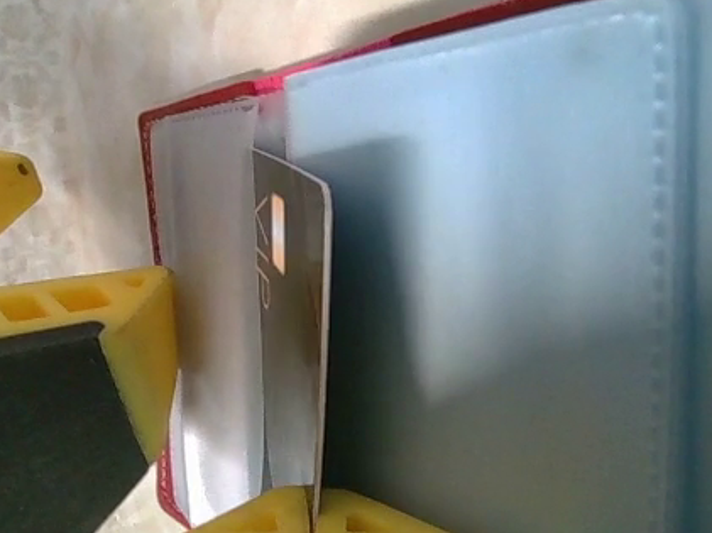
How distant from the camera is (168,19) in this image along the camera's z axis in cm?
15.0

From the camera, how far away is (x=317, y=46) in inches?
4.17

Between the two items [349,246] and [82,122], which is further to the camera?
[82,122]

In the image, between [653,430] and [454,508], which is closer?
[653,430]

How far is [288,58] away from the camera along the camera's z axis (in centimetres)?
11.3

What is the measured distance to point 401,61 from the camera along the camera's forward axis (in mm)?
79

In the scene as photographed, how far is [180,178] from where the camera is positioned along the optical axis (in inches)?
5.82

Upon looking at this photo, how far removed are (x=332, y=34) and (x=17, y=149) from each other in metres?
0.266

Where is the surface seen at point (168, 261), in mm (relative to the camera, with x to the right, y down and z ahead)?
(-46, -1, 159)

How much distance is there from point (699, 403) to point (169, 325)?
108 millimetres

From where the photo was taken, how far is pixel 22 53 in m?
0.274

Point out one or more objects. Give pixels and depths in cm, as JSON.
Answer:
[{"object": "credit card", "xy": [295, 349], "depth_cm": 9.9}, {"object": "open card holder", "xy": [533, 285], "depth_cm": 6.9}]

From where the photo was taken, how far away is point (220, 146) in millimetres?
129

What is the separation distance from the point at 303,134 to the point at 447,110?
0.099ft

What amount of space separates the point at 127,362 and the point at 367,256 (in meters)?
0.056

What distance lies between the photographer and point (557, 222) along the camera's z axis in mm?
65

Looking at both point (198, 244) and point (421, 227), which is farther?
point (198, 244)

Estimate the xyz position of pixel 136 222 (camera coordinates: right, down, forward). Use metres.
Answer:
(-0.063, -0.013, 0.186)
